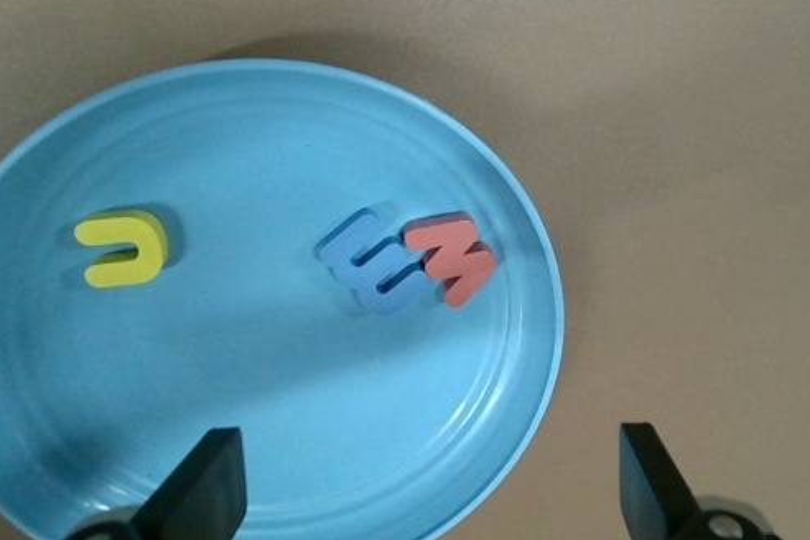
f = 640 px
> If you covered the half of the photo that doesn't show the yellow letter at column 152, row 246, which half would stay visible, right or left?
left
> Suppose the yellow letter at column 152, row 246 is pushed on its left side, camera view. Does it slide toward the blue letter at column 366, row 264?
yes
